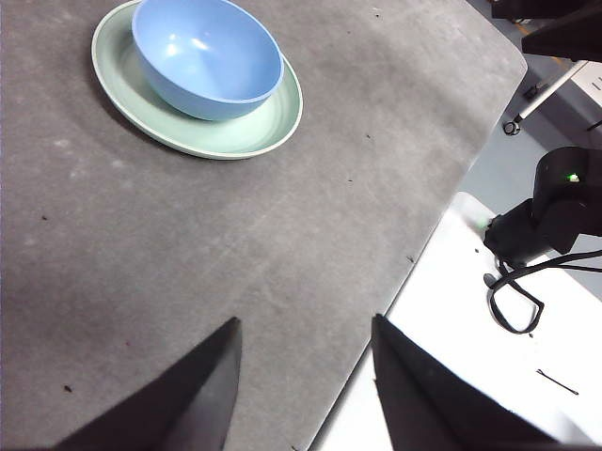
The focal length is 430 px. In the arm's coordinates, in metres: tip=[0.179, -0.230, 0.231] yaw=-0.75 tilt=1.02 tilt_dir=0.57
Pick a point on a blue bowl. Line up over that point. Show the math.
Blue bowl: at (210, 58)
Spot straight below the gripper: (193, 441)
Gap right in the image ≈ -0.041 m, after correcting for the viewing angle (in raw pixels, the point is right of the landing spot)
Gap up in the image ≈ 0.350 m
Image right, in the arm's axes = (cos(yaw), sin(yaw)) = (cos(-0.75), sin(-0.75)) = (0.732, -0.682)
Image up, in the arm's axes = (-sin(yaw), cos(yaw)) = (0.682, 0.732)
Move = gap right × image right + gap up × image up = -0.041 × (0.732, -0.682) + 0.350 × (0.682, 0.732) = (0.209, 0.284) m
New position = tip + move = (0.179, -0.230) + (0.209, 0.284) = (0.388, 0.054) m
Length of the move = √(0.209² + 0.284²) = 0.353 m
Lined up before moving (within 0.02 m)? 0.353 ≥ 0.02, so no
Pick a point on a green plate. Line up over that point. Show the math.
Green plate: at (251, 135)
Spot straight below the gripper: (193, 441)
Gap right in the image ≈ 0.013 m
Gap up in the image ≈ 0.274 m
Image right, in the arm's axes = (cos(yaw), sin(yaw)) = (cos(-0.75), sin(-0.75)) = (0.732, -0.682)
Image up, in the arm's axes = (-sin(yaw), cos(yaw)) = (0.682, 0.732)
Move = gap right × image right + gap up × image up = 0.013 × (0.732, -0.682) + 0.274 × (0.682, 0.732) = (0.196, 0.192) m
New position = tip + move = (0.179, -0.230) + (0.196, 0.192) = (0.375, -0.038) m
Length of the move = √(0.196² + 0.192²) = 0.274 m
Lined up before moving (within 0.02 m)? 0.274 ≥ 0.02, so no
